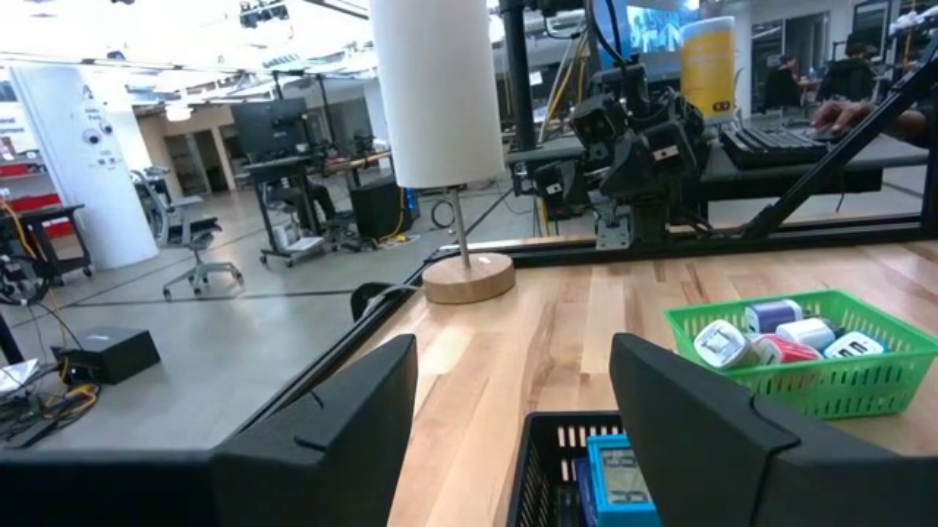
<question>Please estimate how far the black tray located at (616, 476) lies ahead of the gripper tips along its pointing axis. Report lengths in centimetres. Round it. Just the number.</question>
<answer>10</answer>
<question>Please estimate how far the green tray located at (777, 335) lies ahead of the gripper tips along its pointing axis. Report lengths in centimetres. Round it. Just the number.</question>
<answer>21</answer>
<question>In the image from the wrist camera, what shift lines the gripper up on the black tray located at (616, 476) (centimetres)? Round it. Just the number. Use signs: + is right and down.</question>
<answer>7, 14</answer>
<question>For the next grasp on the green tray located at (777, 335), shift left or shift right?</question>
<answer>right</answer>
